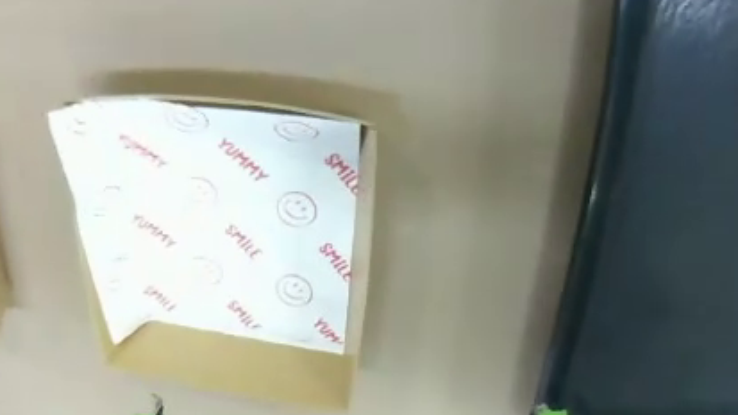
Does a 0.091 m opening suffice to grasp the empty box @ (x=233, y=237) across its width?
no

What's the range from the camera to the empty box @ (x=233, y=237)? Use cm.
29.7

